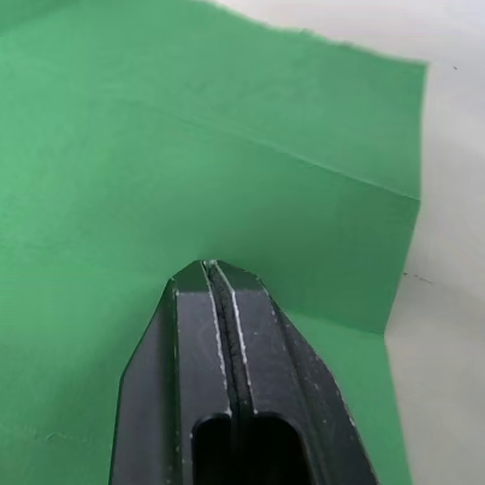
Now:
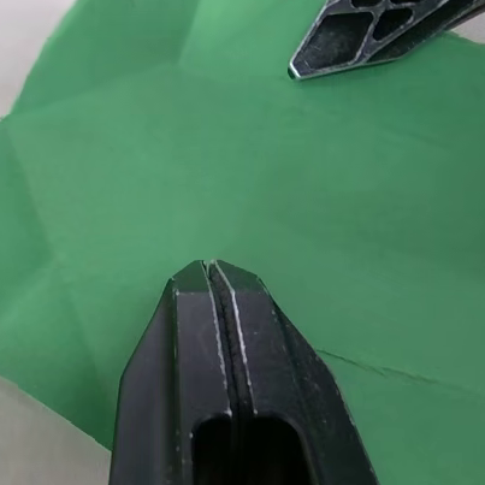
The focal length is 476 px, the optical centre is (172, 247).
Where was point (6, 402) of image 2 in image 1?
out of view
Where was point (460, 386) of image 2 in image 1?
out of view
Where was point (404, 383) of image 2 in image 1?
out of view
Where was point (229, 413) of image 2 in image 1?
on the gripper
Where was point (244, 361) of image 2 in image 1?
on the gripper
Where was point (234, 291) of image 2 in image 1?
on the gripper
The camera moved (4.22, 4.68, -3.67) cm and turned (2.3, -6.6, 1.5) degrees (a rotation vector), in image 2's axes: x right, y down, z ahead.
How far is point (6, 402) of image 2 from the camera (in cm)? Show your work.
In image 1: out of view, so can't triangulate
Estimated depth ≈ 8.9 cm
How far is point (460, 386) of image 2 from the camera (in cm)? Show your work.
In image 1: out of view, so can't triangulate
Estimated depth ≈ 9.4 cm
